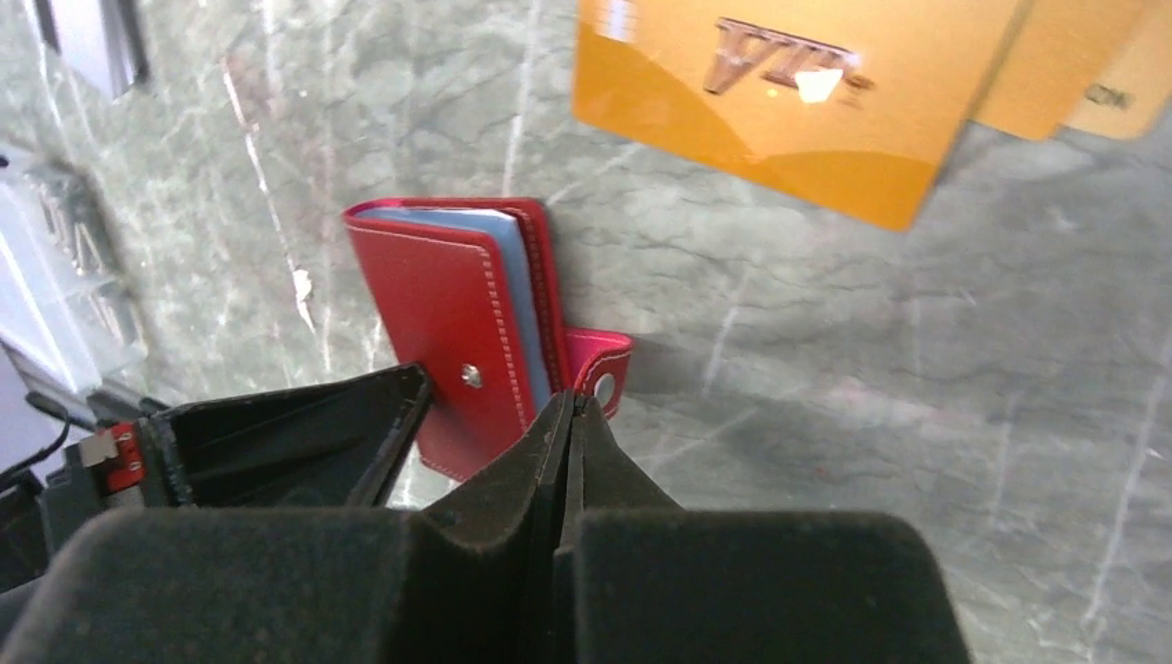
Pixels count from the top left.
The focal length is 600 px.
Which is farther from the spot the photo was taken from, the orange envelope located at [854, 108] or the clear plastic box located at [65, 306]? the clear plastic box
